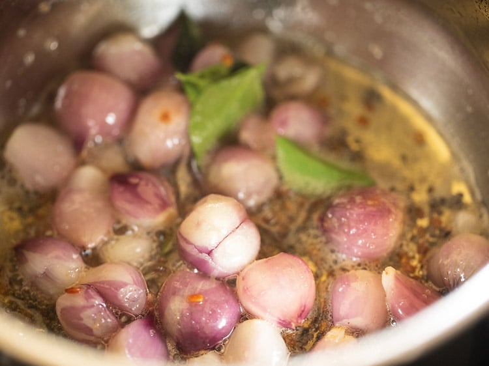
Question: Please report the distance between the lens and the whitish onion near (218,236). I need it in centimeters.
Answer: About 25.1 centimeters

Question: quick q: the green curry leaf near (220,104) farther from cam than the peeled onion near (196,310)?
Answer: Yes

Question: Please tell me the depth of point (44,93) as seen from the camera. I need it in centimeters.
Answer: About 31.3 centimeters

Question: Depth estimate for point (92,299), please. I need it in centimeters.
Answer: About 24.1 centimeters

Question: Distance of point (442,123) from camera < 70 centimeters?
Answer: Yes

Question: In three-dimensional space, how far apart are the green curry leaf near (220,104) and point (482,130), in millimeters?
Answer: About 94 millimeters

